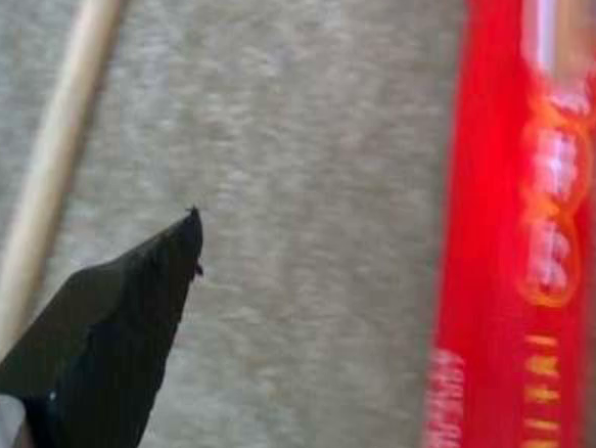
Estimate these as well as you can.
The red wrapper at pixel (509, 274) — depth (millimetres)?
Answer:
120 mm
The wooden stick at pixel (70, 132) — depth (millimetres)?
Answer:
241 mm
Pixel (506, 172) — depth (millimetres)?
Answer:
124 mm
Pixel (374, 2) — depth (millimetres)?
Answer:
181 mm
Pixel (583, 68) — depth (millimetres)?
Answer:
122 mm
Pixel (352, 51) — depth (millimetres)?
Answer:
183 mm
